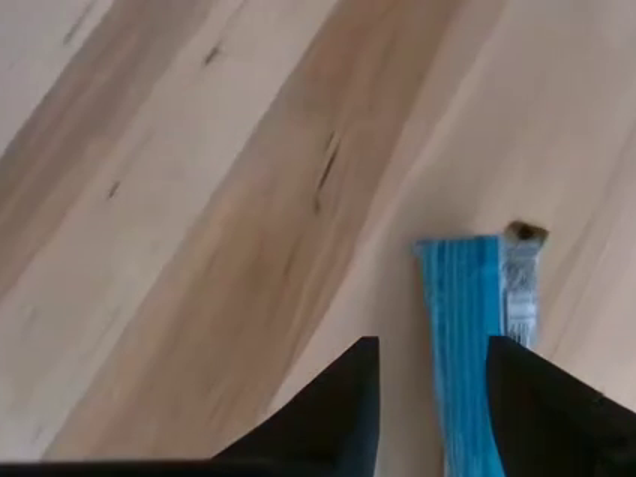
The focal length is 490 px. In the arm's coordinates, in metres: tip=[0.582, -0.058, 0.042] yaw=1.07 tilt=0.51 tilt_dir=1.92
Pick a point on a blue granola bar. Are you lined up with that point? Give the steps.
Blue granola bar: pixel (471, 345)
Where the gripper would land: (375, 332)
Gap right in the picture ≈ 0.023 m
Gap up in the picture ≈ -0.002 m
Picture right, in the arm's axes = (cos(yaw), sin(yaw)) = (cos(1.07), sin(1.07)) = (0.480, 0.877)
Picture up, in the arm's axes = (-sin(yaw), cos(yaw)) = (-0.877, 0.480)
Move = gap right · picture right + gap up · picture up = 0.023 · (0.480, 0.877) + (-0.002) · (-0.877, 0.480) = (0.013, 0.019) m
Goal = tip + move = (0.582, -0.058) + (0.013, 0.019) = (0.595, -0.039) m
Distance to move = √(0.013² + 0.019²) = 0.023 m
Lined up (within 0.02 m)? 0.023 ≥ 0.02, so no
